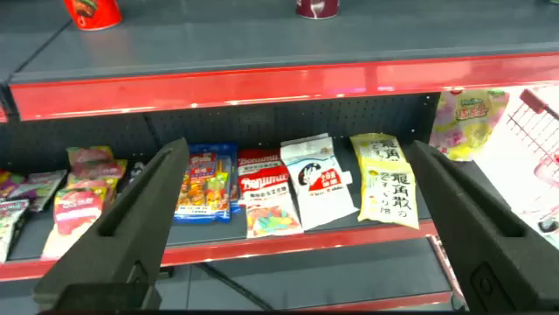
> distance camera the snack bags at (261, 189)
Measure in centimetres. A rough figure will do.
67 centimetres
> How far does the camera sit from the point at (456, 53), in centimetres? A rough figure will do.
35 centimetres
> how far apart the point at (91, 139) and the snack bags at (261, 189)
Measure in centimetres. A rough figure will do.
48 centimetres
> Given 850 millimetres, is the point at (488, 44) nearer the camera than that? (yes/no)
Yes
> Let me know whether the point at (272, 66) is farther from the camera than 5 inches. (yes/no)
Yes
